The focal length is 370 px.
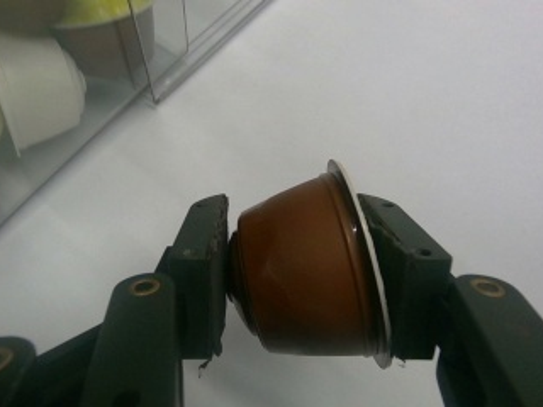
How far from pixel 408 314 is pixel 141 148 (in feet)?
0.476

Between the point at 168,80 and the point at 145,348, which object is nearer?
the point at 145,348

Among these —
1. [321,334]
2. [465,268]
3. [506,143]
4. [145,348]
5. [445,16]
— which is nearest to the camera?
[145,348]

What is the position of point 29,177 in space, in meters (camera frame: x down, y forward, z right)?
(-0.012, 0.164, -0.111)

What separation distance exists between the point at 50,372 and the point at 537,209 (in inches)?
8.66

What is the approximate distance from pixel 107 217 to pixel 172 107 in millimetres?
66

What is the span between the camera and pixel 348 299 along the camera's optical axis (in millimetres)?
77

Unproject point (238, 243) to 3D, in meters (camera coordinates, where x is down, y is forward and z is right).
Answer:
(0.009, 0.088, -0.008)

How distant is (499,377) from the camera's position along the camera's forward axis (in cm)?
5.2

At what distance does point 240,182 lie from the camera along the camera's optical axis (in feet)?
0.581

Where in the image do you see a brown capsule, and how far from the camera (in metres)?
(307, 265), 0.078 metres

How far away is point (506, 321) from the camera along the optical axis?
61 millimetres

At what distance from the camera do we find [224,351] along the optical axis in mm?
147

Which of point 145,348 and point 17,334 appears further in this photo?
point 17,334

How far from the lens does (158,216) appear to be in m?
0.165

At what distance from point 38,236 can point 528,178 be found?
24.3 centimetres

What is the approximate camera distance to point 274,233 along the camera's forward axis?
0.274 feet

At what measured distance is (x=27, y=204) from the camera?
0.522 feet
